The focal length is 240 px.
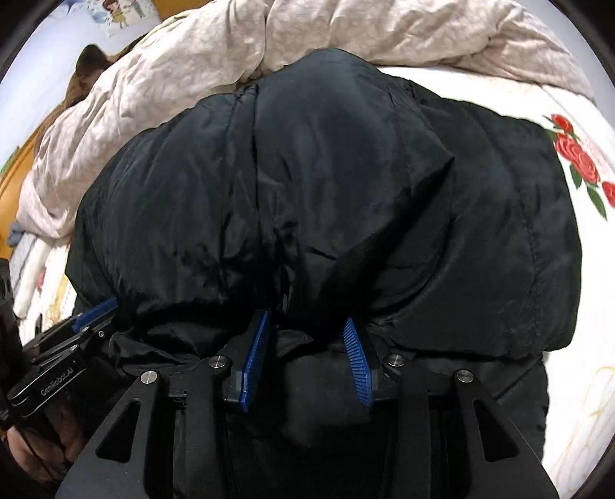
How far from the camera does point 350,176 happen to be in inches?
3.79

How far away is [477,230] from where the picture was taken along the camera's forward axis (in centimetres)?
9.1

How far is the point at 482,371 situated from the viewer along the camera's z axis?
0.075 meters

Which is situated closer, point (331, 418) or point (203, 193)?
point (331, 418)

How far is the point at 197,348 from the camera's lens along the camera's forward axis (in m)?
0.105

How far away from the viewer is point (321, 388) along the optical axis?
8.6 cm

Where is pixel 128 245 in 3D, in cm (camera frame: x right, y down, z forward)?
(-11.0, -0.8, 11.7)

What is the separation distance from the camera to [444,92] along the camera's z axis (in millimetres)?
230

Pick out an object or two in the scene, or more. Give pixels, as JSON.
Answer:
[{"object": "wooden headboard", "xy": [8, 192]}]

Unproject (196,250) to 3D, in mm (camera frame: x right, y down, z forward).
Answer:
(-52, -4, 104)

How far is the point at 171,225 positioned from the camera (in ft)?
0.359

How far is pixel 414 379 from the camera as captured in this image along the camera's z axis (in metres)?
0.063

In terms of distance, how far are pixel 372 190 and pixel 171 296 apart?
0.357 ft

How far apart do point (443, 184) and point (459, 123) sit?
56 mm

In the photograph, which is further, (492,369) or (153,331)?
(153,331)

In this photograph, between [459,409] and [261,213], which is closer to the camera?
[459,409]

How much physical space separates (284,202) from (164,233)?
6.7 centimetres

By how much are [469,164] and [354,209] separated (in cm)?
7.7
